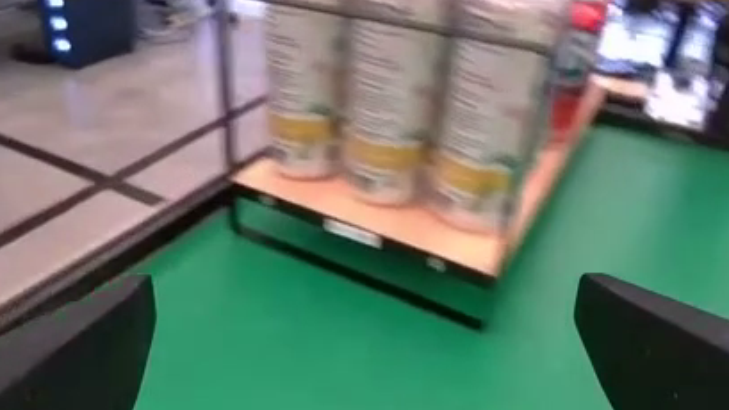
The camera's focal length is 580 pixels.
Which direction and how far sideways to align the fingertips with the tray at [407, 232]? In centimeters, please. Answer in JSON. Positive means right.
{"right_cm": 5.0}
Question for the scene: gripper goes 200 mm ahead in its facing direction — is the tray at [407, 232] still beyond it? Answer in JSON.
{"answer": true}
